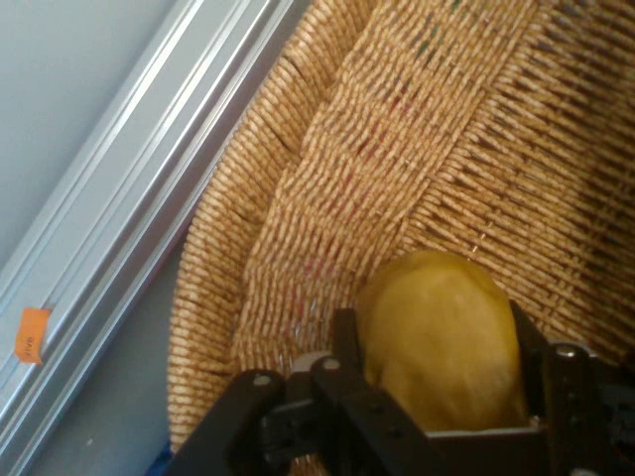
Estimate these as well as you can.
From this vantage point, how far off is the spot at (534, 57)? Roughly is fine. -> Around 23 cm.
Depth ordering question: the spot at (21, 281) in front of the spot at (566, 125) relative to the camera? Return a boolean. -> False
Taking 10 cm as the threshold, is the spot at (466, 156) beyond it from the camera? Return a boolean. -> True
Tell me how far it is between the spot at (534, 57) and the spot at (566, 125). Roughly is fine. -> 3 cm
For this image, determine the depth of the spot at (265, 218). Roughly is fine. -> Depth: 21 cm.
How far away does the spot at (437, 201) sit from the point where this was shot? Roughly is fine. -> Approximately 23 cm.
